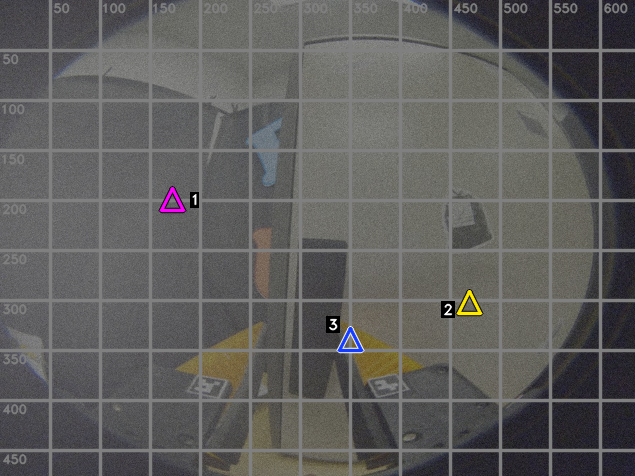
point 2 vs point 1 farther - point 1
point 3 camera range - 11.7 cm
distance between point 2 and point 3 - 9.6 cm
